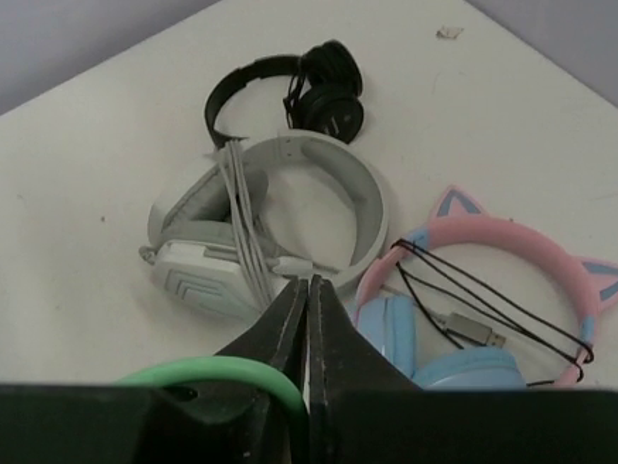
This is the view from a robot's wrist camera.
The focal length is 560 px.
Input: If I'm looking through this camera, how far away is the spot at x=422, y=309, in meters?
Output: 0.46 m
Input: Which is farther away in this picture, the spot at x=324, y=57 or the spot at x=207, y=377?
Output: the spot at x=324, y=57
Input: which one is more distant the spot at x=101, y=188 or the spot at x=525, y=334
Output: the spot at x=101, y=188
Input: Now determine: the spot at x=130, y=187 or the spot at x=317, y=265, which is farther from the camera?
Output: the spot at x=130, y=187
